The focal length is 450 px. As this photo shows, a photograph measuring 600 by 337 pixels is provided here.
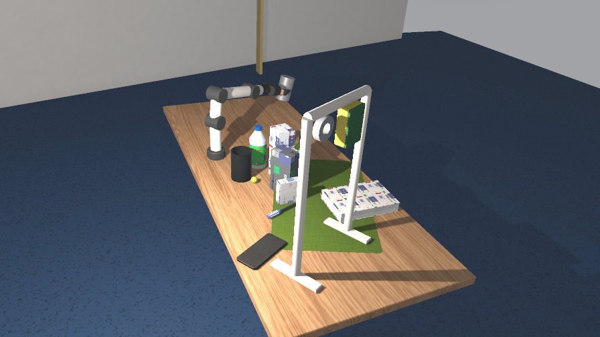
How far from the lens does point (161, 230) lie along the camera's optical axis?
239.1 cm

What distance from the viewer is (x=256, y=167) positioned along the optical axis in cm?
173.6

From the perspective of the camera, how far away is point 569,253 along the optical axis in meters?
2.431

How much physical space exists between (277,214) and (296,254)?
0.310 meters

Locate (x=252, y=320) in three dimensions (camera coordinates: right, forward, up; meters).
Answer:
(-0.201, 1.907, -0.649)

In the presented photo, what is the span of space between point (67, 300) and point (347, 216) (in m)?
1.347

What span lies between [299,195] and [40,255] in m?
1.695

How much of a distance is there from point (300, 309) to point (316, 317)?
0.150 ft

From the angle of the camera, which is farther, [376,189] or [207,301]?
[207,301]

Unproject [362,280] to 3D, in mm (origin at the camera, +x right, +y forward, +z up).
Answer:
(174, 1246, -312)

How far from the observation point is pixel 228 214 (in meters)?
1.471

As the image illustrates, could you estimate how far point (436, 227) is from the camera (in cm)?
256.9

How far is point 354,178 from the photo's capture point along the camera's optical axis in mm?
1316

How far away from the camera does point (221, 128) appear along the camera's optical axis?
67.92 inches

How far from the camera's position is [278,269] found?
1.253 m

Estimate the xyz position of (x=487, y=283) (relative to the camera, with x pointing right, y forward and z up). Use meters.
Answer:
(0.916, 2.189, -0.565)

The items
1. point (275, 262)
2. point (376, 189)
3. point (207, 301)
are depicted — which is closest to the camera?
point (275, 262)

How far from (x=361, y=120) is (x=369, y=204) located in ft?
1.464

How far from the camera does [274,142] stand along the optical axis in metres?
1.615

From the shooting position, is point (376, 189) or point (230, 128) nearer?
point (376, 189)

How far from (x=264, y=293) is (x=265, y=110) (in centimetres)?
123.3

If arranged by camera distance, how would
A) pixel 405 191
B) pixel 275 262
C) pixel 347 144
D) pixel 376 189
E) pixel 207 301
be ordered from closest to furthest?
pixel 347 144 < pixel 275 262 < pixel 376 189 < pixel 207 301 < pixel 405 191
